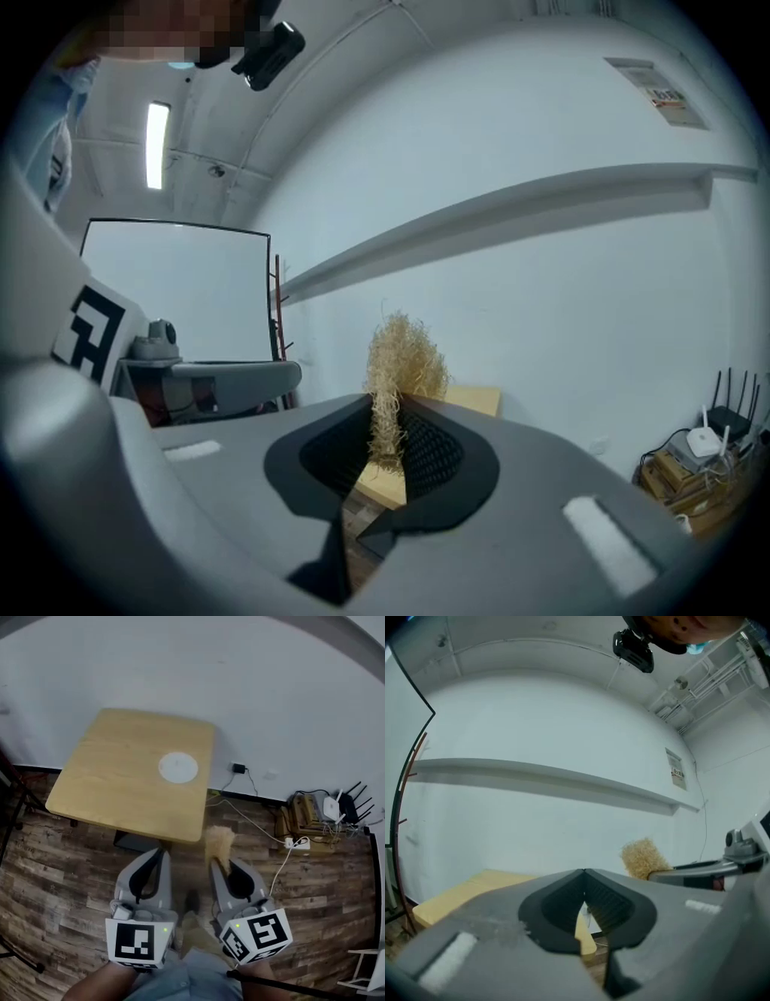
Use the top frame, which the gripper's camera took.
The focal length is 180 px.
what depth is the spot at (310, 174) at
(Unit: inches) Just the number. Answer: 47.5
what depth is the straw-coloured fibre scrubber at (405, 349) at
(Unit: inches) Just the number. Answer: 4.3
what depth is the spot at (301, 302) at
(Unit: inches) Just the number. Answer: 57.9
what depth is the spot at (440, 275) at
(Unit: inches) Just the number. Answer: 31.0
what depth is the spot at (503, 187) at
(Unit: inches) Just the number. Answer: 19.4
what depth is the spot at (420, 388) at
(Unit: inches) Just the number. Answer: 4.3
